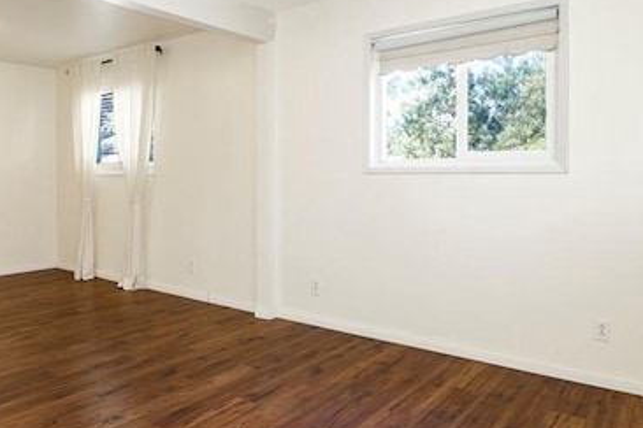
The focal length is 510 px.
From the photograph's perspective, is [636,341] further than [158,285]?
No

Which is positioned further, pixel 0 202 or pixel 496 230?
pixel 0 202

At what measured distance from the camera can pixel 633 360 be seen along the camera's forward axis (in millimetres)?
3024

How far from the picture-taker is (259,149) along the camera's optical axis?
425cm

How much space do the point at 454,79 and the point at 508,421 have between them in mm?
2101

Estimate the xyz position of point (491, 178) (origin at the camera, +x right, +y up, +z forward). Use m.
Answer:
(1.04, 0.24, 3.33)

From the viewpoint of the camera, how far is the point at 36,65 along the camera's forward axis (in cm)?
588

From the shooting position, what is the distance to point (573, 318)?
124 inches

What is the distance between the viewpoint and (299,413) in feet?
8.61

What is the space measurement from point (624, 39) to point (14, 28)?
466cm

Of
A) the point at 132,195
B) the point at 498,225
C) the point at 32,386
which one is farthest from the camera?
the point at 132,195

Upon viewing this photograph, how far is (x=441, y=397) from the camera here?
9.48 ft

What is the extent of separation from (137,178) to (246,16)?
2205 mm

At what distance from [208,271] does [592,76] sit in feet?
11.3

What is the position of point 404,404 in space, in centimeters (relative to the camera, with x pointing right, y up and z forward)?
(41, -98, 278)

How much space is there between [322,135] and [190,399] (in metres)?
2.16

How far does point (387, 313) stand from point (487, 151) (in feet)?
4.34

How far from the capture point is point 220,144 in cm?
465

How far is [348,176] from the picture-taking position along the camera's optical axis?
153 inches

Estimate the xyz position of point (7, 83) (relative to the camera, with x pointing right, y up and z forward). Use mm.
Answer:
(-3820, 1590, 5684)

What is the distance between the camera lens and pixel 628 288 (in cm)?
301

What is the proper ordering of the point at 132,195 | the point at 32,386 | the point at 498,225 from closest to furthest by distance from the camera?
the point at 32,386, the point at 498,225, the point at 132,195
